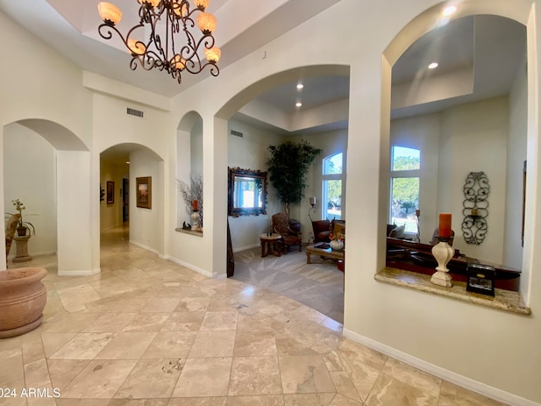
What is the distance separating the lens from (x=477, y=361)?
1.78m

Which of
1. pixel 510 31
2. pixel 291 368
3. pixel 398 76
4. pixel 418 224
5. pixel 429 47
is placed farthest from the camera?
pixel 418 224

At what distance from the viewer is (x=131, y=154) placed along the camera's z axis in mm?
6739

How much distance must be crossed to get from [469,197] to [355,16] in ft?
14.6

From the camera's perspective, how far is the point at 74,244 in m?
4.11

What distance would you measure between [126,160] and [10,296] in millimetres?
8225

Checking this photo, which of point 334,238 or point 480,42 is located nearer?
point 480,42

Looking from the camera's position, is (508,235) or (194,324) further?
(508,235)

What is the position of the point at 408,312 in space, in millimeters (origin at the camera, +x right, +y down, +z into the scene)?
(1252, 994, 2073)

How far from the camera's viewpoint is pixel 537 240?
1589 millimetres

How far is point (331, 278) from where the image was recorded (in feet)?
14.3

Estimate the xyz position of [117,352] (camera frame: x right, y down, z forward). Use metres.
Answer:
(-1.45, 1.42, 2.17)

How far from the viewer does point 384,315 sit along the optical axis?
2.21 metres

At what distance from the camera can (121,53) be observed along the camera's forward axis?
3.53m

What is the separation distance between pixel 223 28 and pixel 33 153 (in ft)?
17.5

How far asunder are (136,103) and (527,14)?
5.55 metres

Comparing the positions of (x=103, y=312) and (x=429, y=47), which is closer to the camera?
(x=103, y=312)

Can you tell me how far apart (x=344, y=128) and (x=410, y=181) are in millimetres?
2366

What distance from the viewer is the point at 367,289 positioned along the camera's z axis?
7.55 ft

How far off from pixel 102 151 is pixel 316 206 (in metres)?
5.82

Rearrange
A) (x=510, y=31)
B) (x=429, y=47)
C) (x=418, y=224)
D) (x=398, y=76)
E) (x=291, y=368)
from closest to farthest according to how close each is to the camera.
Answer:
1. (x=291, y=368)
2. (x=510, y=31)
3. (x=429, y=47)
4. (x=398, y=76)
5. (x=418, y=224)

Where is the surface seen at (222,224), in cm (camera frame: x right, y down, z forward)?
(-89, 40, 421)

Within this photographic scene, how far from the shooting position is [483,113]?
4.57m
